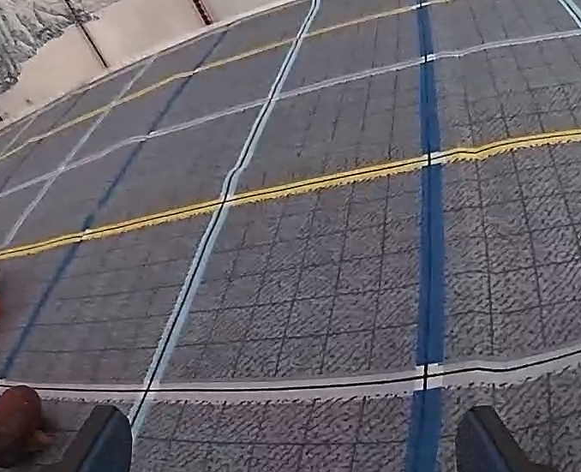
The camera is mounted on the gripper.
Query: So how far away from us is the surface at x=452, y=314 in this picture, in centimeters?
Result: Approximately 15.8 centimeters.
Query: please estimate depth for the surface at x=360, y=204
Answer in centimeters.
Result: Around 22.0 centimeters.
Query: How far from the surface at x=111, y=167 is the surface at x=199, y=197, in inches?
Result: Roughly 4.8 inches.
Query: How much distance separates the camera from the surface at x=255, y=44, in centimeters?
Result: The surface at x=255, y=44 sits about 45.2 centimeters away.
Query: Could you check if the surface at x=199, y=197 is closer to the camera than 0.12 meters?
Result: No.
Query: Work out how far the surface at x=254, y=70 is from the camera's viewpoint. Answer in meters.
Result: Its depth is about 0.398 meters.
